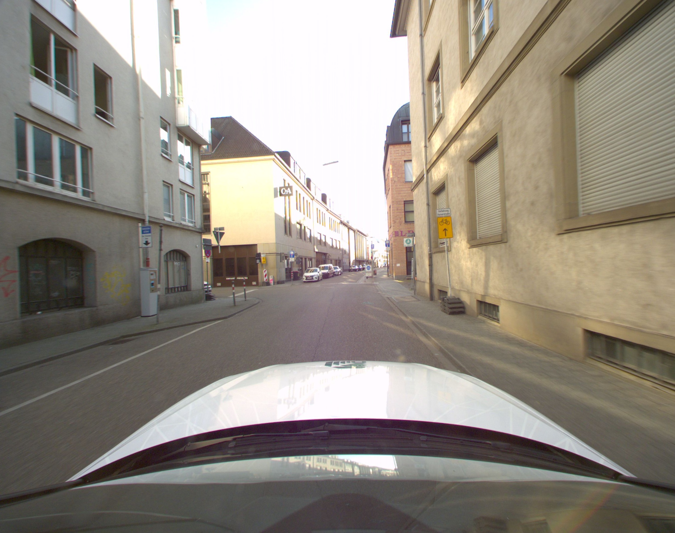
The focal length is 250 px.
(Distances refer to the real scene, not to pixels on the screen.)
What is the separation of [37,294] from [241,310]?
5139 millimetres

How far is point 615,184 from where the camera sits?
3108 mm

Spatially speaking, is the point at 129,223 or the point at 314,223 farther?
the point at 314,223

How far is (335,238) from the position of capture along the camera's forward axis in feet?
174

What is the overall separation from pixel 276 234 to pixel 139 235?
1611cm

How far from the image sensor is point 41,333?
604 centimetres

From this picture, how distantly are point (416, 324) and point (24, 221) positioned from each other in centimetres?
954

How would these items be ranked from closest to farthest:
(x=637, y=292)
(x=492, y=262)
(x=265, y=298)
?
(x=637, y=292) < (x=492, y=262) < (x=265, y=298)

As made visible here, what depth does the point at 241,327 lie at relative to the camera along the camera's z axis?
681 centimetres

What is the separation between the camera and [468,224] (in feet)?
21.5

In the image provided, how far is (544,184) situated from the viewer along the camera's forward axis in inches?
157

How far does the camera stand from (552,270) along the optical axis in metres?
3.90

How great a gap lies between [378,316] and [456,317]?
217 centimetres

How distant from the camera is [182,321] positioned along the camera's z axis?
7915 millimetres

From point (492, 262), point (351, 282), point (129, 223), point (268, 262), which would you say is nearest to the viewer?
point (492, 262)

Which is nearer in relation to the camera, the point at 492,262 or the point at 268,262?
the point at 492,262

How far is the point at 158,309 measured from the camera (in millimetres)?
9074

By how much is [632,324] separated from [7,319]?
35.5 ft

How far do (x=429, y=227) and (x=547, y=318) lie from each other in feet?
20.0

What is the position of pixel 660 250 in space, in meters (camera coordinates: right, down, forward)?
(3.18, -0.15, 2.53)

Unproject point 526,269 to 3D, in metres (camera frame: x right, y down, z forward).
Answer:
(3.27, 0.08, 4.48)

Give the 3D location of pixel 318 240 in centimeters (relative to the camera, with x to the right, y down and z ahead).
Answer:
(-397, -411, 4203)

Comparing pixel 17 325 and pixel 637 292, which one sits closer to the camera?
pixel 637 292
